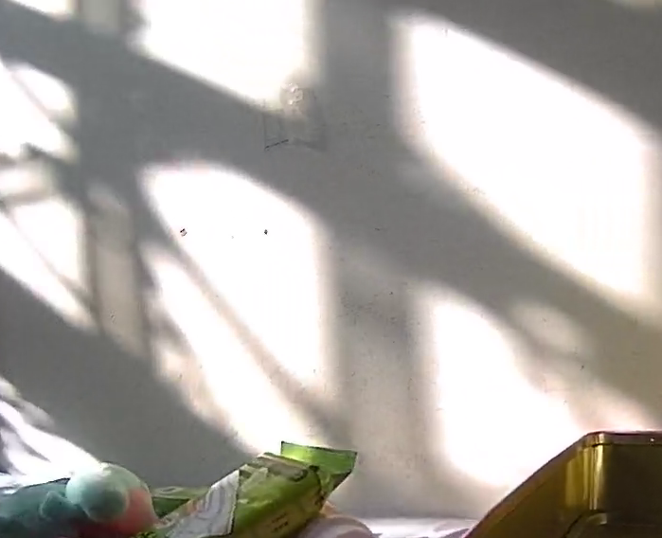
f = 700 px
Operator: Which of these is closer to the viewer: the surface at (351, 176) or the surface at (596, 168)?
A. the surface at (351, 176)
B. the surface at (596, 168)
Robot: B.
Operator: What distance is the surface at (292, 7) from the camera at?
A. 52.7 centimeters
B. 17.8 centimeters
C. 10.4 centimeters
D. 30.6 centimeters
Robot: A.
Operator: Farther one, the surface at (489, 148) or the surface at (199, 6)?
A. the surface at (489, 148)
B. the surface at (199, 6)
Robot: B.
